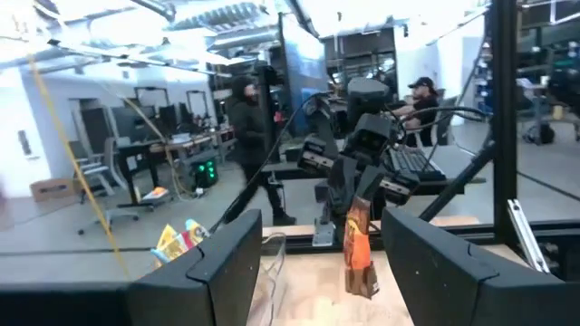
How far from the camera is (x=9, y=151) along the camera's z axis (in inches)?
208.79

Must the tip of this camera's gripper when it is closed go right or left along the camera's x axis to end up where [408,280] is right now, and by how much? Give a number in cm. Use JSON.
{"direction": "right", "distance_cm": 2.4}

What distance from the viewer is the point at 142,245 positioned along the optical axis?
305.7 cm

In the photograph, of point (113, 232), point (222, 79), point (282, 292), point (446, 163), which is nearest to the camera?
point (282, 292)

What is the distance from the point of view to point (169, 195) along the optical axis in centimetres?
464.4

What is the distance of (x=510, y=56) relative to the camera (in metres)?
0.571

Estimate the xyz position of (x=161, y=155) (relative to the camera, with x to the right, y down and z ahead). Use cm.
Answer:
(-210.4, -16.7, 471.4)

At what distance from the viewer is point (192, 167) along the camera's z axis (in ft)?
16.492

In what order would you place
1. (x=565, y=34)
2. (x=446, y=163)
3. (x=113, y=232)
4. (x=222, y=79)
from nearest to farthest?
(x=446, y=163) < (x=113, y=232) < (x=565, y=34) < (x=222, y=79)

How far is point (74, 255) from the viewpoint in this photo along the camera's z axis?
9.844 ft

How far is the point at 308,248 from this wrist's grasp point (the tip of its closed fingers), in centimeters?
65.6

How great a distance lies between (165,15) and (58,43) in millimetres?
1772

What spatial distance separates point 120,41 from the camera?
493.9 cm

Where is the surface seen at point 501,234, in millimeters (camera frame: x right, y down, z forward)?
(473, 155, 657)

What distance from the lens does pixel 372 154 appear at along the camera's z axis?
0.453 m

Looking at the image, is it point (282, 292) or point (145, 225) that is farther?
point (145, 225)

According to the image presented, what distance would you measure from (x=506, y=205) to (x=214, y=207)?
367.5 cm

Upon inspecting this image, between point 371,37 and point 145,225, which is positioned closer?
point 145,225

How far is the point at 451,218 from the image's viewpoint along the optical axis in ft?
2.612

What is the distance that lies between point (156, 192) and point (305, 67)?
4.018 metres

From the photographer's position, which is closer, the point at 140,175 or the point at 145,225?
the point at 145,225

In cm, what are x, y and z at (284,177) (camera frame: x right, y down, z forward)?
(-3.3, 4.6, 118.9)

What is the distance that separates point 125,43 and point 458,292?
614.7 centimetres

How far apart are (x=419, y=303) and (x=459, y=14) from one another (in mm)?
6415

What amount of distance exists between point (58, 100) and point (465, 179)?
21.431ft

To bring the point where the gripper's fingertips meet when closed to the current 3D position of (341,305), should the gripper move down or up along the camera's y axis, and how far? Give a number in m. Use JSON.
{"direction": "down", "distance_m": 0.238}

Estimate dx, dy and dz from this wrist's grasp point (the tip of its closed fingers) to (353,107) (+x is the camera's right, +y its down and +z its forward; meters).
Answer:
(0.090, -0.114, 0.367)
